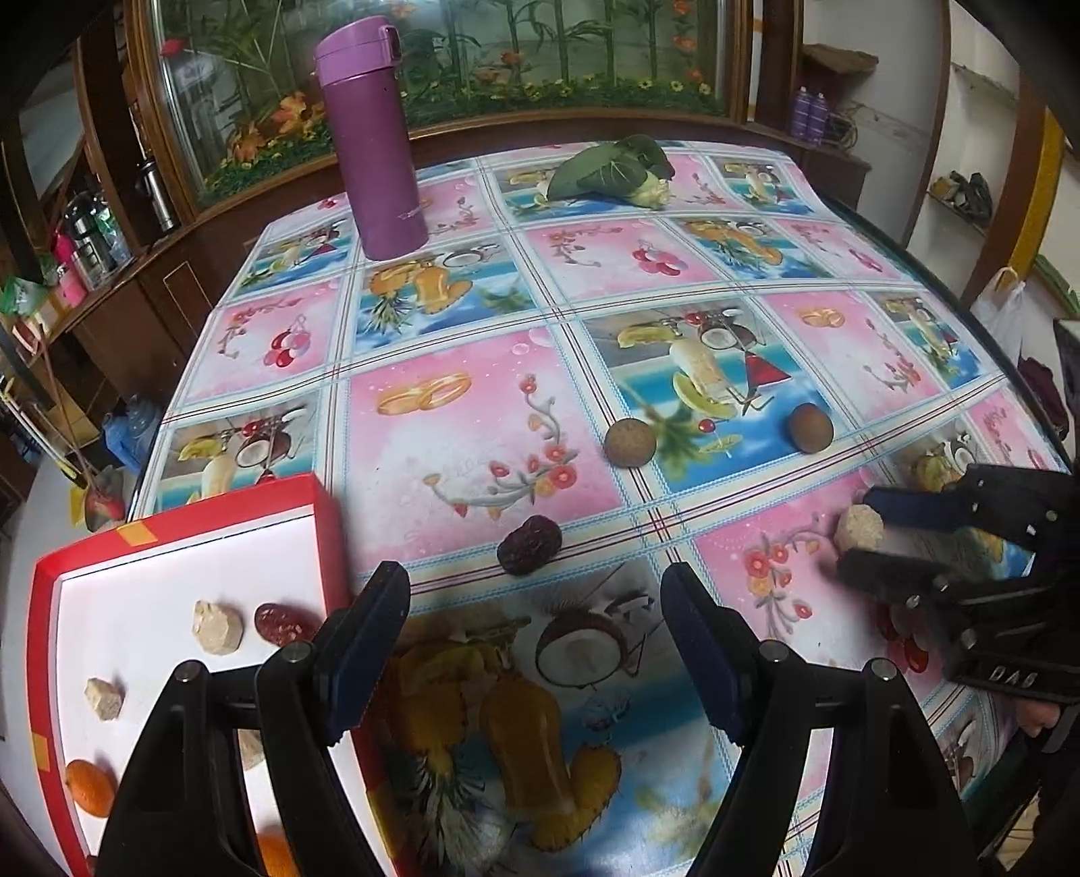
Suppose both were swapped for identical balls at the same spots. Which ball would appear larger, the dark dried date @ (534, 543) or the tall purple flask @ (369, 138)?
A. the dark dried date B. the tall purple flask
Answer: A
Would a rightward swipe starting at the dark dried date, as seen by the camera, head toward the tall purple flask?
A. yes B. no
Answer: B
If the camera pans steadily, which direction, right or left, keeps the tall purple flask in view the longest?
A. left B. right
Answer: A
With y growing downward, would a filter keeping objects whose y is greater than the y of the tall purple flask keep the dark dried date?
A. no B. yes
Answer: B
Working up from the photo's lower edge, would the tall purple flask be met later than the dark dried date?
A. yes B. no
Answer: A
